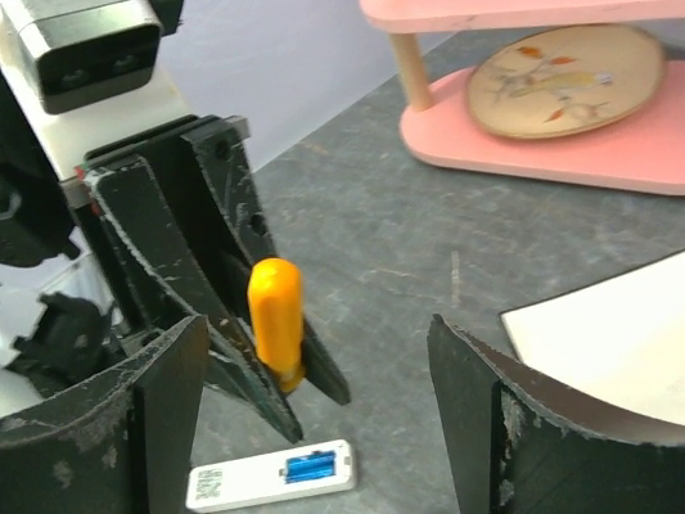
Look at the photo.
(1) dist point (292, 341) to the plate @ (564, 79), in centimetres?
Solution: About 52.6 centimetres, straight-line.
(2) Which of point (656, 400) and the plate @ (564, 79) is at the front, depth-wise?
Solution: The nearer one is point (656, 400).
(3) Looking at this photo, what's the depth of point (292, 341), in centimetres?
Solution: 17.4 centimetres from the camera.
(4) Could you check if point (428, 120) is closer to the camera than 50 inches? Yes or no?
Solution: yes
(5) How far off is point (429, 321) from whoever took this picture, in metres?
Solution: Point (429, 321) sits about 0.477 metres away.
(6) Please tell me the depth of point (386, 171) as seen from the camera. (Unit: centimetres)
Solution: The depth is 64.0 centimetres.
